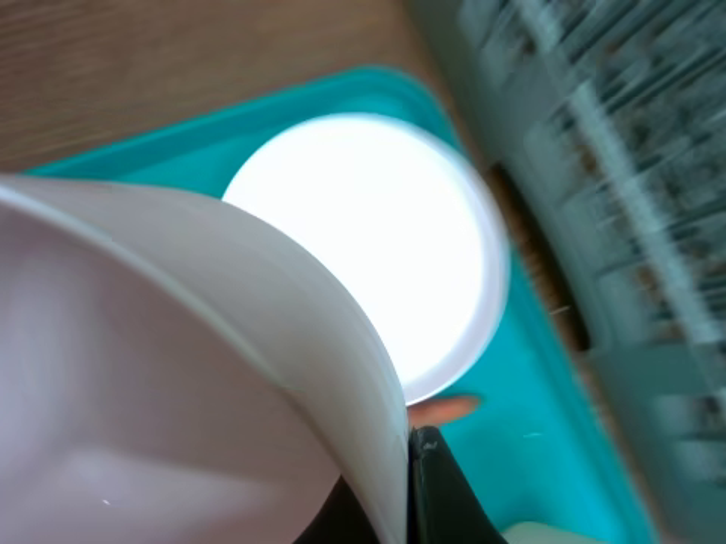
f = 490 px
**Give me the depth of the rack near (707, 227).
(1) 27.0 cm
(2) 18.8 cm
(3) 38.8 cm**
(3) 38.8 cm

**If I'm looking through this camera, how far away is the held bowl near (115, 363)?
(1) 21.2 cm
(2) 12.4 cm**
(2) 12.4 cm

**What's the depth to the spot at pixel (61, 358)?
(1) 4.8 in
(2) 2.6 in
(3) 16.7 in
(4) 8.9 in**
(1) 4.8 in

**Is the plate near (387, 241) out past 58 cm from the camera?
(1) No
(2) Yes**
(1) No

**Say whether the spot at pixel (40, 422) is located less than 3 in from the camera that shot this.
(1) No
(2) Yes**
(1) No

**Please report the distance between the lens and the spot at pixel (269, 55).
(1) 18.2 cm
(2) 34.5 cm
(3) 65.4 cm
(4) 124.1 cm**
(2) 34.5 cm

